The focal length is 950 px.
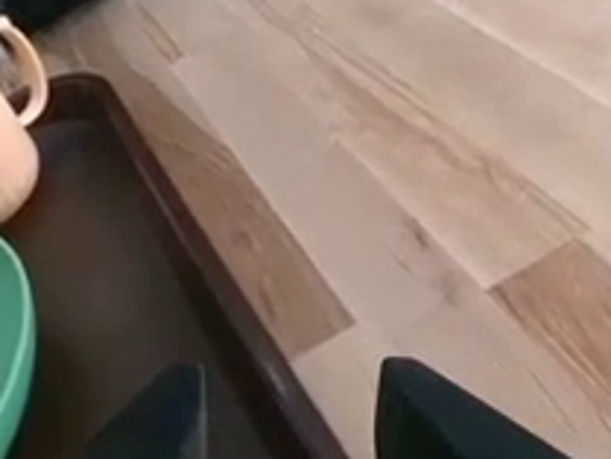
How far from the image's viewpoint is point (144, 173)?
18.08 inches

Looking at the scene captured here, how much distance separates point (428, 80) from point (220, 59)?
0.489ft

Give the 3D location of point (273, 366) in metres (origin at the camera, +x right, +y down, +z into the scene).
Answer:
(-0.012, 0.047, 0.329)

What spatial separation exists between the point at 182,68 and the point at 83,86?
0.204 ft

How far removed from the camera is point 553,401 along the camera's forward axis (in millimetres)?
305

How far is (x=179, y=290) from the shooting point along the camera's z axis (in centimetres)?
40.9

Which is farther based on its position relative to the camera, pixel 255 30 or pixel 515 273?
pixel 255 30

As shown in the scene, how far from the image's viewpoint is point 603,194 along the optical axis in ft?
1.19

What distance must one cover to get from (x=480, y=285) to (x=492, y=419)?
0.874ft

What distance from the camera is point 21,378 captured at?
0.34 m

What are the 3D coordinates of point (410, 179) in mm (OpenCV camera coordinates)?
(44, -21, 412)

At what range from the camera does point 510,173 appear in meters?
0.39

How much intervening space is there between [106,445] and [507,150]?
0.34m

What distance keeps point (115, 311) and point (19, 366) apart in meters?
0.08

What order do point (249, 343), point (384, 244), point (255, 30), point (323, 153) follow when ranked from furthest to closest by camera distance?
point (255, 30) > point (323, 153) > point (384, 244) > point (249, 343)

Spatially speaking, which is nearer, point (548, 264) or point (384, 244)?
point (548, 264)

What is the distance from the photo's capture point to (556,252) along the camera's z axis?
1.151 feet

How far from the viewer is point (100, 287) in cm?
43.4

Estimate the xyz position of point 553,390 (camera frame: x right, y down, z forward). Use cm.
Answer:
(7.7, 5.0, 30.8)

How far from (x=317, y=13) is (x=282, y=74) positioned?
59 mm

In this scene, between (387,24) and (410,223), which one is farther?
(387,24)

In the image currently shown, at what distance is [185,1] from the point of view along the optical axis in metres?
0.64

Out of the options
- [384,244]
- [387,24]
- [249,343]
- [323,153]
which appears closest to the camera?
[249,343]
